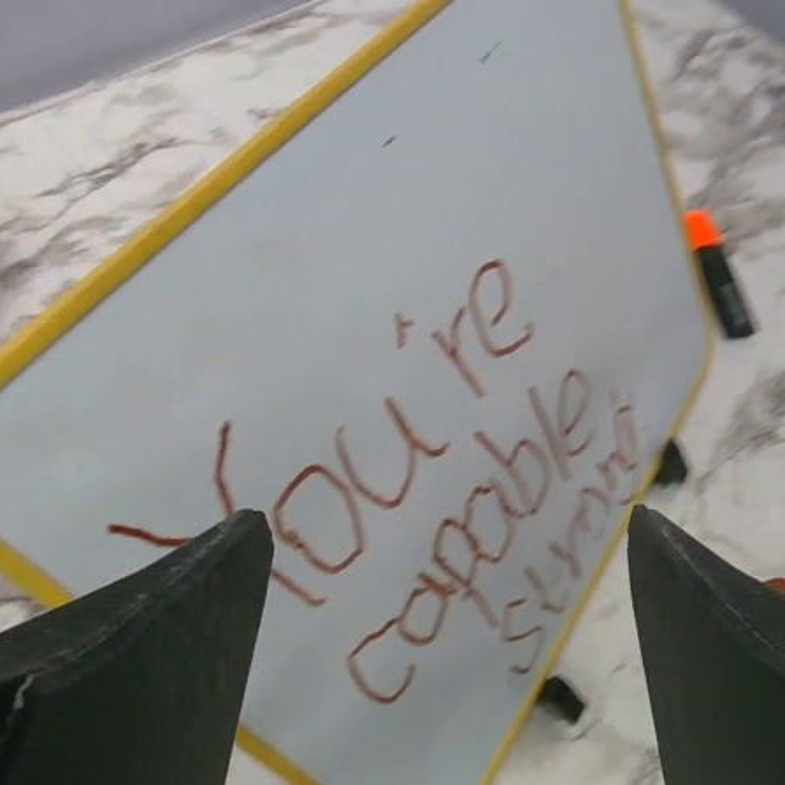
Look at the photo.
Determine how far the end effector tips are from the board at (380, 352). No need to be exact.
Roughly 5 inches

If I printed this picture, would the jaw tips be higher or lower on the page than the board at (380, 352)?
Lower

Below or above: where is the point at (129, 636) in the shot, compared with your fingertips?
Below

